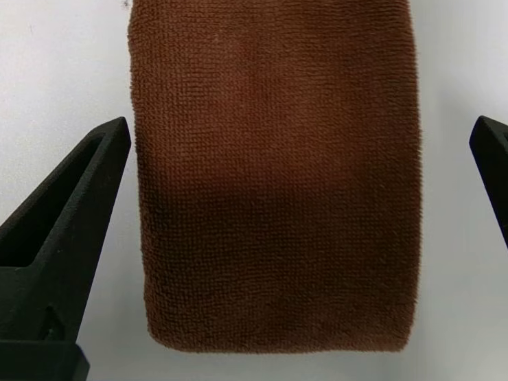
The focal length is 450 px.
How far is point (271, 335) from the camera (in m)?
0.13
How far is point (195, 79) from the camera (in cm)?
12.2
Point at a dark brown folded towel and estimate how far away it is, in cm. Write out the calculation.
Pixel: (273, 73)
Edges: (135, 148), (421, 141)
Span in the image = sqrt((421 - 135)^2 + (148 - 141)^2) = 286 px
Actual span ≈ 8.0 cm
Distance = focal length * actual span / span in the image = 450 * 8.0 / 286 = 12.6 cm
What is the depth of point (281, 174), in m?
0.12
